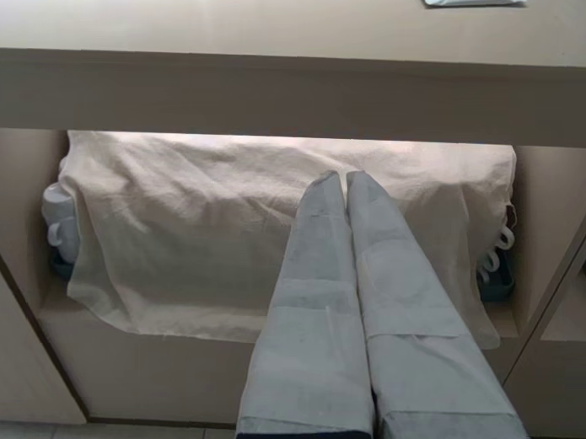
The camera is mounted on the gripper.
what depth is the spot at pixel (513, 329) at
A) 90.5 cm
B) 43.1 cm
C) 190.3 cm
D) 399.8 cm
A) 90.5 cm
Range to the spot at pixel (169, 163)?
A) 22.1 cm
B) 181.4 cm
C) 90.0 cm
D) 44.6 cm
C) 90.0 cm
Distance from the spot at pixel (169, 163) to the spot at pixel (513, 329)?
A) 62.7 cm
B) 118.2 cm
A) 62.7 cm
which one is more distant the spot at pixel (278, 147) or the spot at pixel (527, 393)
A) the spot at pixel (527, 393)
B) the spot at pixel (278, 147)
A) the spot at pixel (527, 393)
